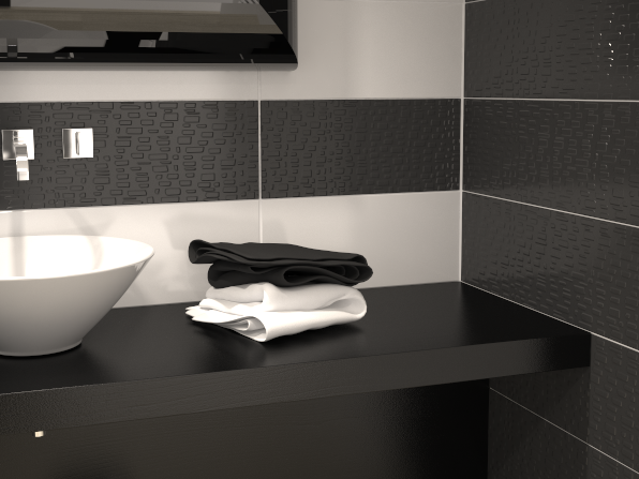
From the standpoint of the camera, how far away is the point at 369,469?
8.88 ft

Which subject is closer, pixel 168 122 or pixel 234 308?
pixel 234 308

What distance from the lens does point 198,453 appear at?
99.3 inches

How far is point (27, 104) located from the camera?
95.2 inches

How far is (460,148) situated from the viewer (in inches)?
113

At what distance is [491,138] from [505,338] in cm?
68

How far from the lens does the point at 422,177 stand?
9.31 feet

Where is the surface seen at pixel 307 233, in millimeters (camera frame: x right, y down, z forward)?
(-36, -19, 2736)

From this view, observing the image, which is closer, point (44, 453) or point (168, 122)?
point (44, 453)

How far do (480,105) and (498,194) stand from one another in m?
0.27

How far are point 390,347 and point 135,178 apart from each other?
0.85m

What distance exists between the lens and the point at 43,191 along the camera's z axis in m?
2.46

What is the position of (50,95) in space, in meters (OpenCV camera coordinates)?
(-0.70, -0.37, 2.43)

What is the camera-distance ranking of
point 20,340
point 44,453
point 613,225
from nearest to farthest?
point 20,340 < point 613,225 < point 44,453

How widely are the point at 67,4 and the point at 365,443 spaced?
55.9 inches

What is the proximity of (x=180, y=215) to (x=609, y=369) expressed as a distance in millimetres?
1175

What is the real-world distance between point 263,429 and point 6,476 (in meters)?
0.66

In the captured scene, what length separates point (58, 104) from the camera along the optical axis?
2.44 meters

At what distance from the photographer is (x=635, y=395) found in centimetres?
218

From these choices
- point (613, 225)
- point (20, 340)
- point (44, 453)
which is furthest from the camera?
point (44, 453)

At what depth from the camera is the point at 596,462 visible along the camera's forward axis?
2339mm

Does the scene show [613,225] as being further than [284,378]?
Yes

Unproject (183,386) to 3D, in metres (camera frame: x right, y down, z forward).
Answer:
(-0.28, 0.30, 1.98)
